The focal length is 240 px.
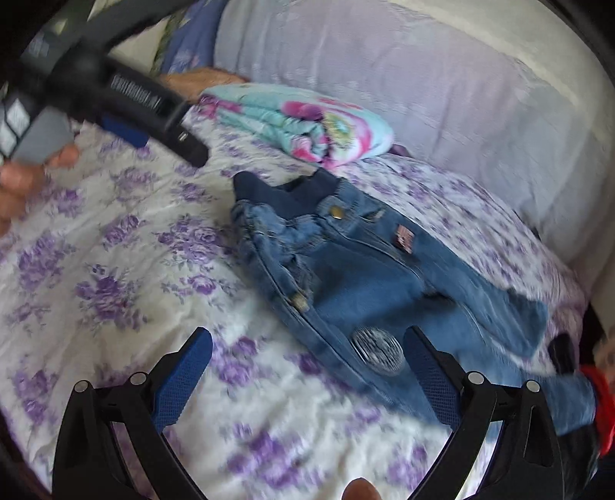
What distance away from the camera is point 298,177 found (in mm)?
351

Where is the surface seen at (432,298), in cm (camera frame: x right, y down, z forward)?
(14.7, 4.3, 25.4)

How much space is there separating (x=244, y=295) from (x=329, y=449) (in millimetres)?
134

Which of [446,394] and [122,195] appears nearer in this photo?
[446,394]

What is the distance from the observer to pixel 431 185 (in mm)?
596

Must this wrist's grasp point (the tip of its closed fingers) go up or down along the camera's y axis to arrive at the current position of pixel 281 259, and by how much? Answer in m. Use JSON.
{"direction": "up", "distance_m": 0.039}

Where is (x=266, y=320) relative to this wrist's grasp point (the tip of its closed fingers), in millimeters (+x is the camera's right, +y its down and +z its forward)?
(-34, 9, 50)

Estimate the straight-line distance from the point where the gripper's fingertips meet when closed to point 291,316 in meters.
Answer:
0.021

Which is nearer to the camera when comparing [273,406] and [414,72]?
[273,406]

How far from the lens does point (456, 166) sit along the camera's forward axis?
2.004ft

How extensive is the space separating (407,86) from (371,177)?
1.307 feet

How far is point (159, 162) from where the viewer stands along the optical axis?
10.74 inches

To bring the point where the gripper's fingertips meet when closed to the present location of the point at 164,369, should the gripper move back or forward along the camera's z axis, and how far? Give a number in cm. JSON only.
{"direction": "back", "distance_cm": 5.9}

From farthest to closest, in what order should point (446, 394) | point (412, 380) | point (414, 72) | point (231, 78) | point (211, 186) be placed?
1. point (231, 78)
2. point (414, 72)
3. point (211, 186)
4. point (412, 380)
5. point (446, 394)

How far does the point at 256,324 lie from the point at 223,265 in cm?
5.9

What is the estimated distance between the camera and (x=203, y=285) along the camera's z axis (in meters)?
0.171

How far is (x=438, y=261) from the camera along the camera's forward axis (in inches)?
13.19

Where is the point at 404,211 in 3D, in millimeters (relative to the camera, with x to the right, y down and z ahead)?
(202, -107, 467)

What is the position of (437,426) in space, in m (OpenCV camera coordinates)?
(0.111, 0.142, 0.145)

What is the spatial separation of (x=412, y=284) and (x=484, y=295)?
20.4 cm

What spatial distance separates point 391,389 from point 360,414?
29 millimetres

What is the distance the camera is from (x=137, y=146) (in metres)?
0.164

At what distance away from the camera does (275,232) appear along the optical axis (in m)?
0.205

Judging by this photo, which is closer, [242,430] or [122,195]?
[242,430]

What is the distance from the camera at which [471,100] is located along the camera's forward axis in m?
0.479

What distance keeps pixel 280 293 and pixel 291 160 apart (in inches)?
13.00

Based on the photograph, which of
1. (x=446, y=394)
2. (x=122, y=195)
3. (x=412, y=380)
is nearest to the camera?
(x=446, y=394)
